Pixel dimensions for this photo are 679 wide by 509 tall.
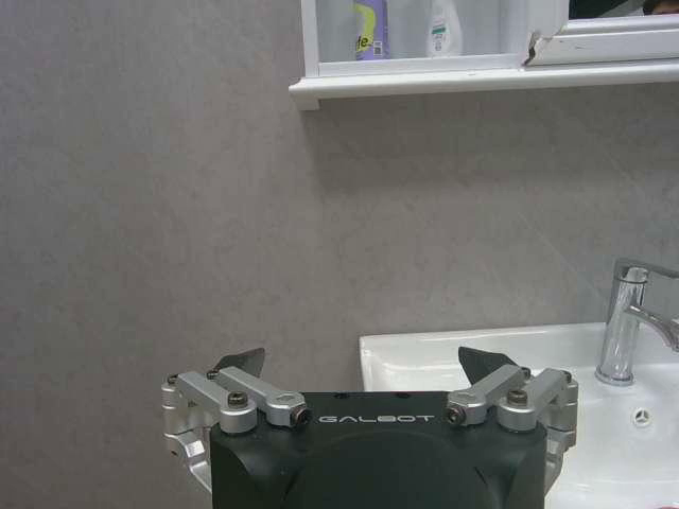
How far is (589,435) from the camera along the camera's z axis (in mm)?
597

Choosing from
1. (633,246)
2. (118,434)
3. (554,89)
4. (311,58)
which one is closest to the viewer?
(311,58)

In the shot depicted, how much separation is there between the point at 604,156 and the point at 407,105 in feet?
1.046

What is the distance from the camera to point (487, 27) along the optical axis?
60.5 cm

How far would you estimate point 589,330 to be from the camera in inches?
27.08

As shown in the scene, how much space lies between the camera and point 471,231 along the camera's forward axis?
670mm

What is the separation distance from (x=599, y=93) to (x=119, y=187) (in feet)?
2.480

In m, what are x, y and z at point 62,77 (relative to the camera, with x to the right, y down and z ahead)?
(-0.421, -0.275, 0.620)

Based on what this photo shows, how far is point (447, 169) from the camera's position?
0.650m

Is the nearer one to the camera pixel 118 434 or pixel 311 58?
pixel 311 58

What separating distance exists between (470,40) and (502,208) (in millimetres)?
255

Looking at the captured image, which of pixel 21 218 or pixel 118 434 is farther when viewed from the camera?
pixel 118 434

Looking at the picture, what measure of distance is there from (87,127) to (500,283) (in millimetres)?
699

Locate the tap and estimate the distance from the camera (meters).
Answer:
(627, 319), 0.608 meters

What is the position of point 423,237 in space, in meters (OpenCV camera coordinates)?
(0.132, -0.038, 0.672)

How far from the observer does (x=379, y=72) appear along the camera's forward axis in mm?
528

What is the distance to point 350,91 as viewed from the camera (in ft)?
1.687

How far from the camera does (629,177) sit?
0.653 meters
